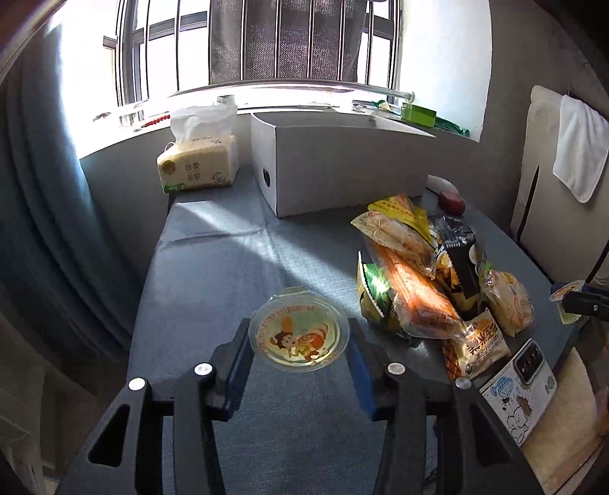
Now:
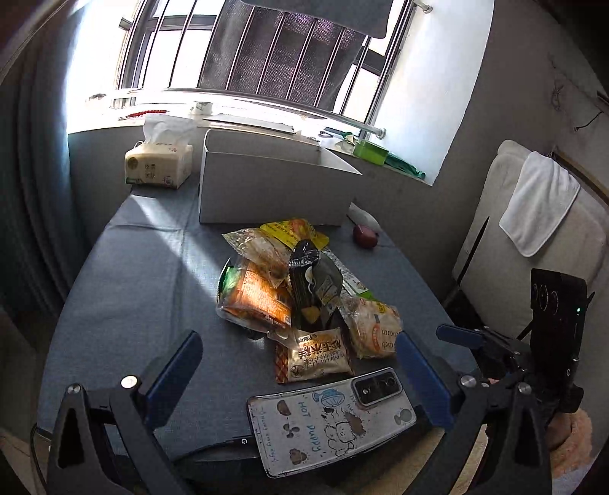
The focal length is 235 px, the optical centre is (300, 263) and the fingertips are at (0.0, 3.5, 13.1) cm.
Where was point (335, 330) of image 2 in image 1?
[486, 312]
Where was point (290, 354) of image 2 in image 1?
[459, 353]
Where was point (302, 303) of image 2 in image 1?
[469, 290]
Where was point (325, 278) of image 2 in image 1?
[482, 256]
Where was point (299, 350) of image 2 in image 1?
[469, 344]
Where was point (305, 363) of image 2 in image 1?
[477, 358]
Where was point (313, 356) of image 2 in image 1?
[482, 347]
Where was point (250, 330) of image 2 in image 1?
[411, 337]
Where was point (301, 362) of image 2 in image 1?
[474, 358]
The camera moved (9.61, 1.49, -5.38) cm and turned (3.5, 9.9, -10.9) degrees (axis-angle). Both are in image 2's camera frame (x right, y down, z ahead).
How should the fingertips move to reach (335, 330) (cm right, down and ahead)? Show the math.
Same point in image 1: (486, 312)
Lens distortion: too large to triangulate
Depth by eye ≈ 24.5 cm
Right of the camera ≈ 3.8 cm
Down from the camera ≈ 7.2 cm
From the fingertips = (right, down, depth) - fingertips = (3.8, 7.2, 24.5) - (0.0, 3.5, 13.1) = (3.8, 3.7, 11.4) cm
Between the fingers? no
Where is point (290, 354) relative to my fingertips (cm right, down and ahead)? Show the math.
Same point in image 1: (459, 353)
Lens distortion: too large to triangulate
Depth by eye ≈ 21.3 cm
Right of the camera ≈ -1.0 cm
Down from the camera ≈ 8.7 cm
From the fingertips = (right, down, depth) - fingertips = (-1.0, 8.7, 21.3) - (0.0, 3.5, 13.1) = (-1.0, 5.2, 8.2) cm
Between the fingers? no
